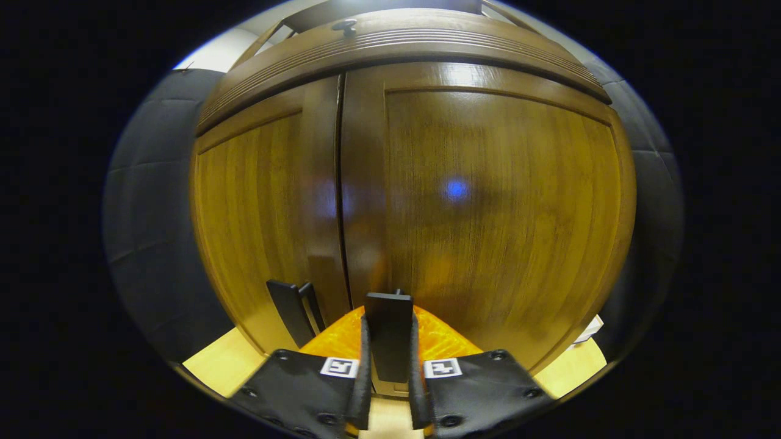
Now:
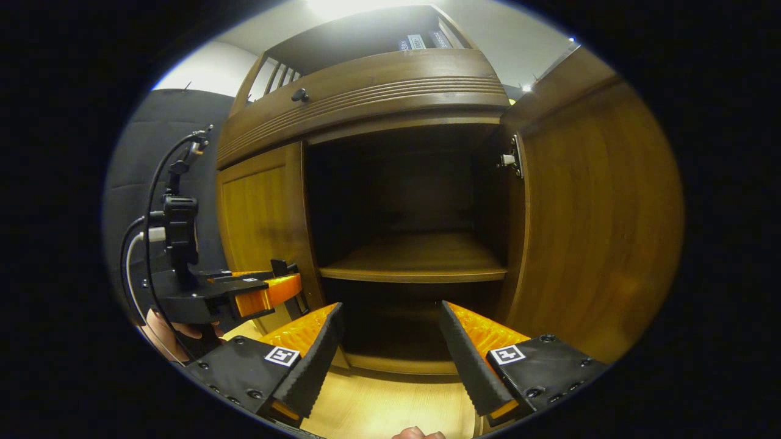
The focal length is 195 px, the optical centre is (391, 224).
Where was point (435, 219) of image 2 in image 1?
hidden
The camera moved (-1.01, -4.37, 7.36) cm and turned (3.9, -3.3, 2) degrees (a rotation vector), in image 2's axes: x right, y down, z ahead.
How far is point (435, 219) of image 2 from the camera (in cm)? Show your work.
Match in image 1: hidden, so can't triangulate
Estimated depth ≈ 52.4 cm
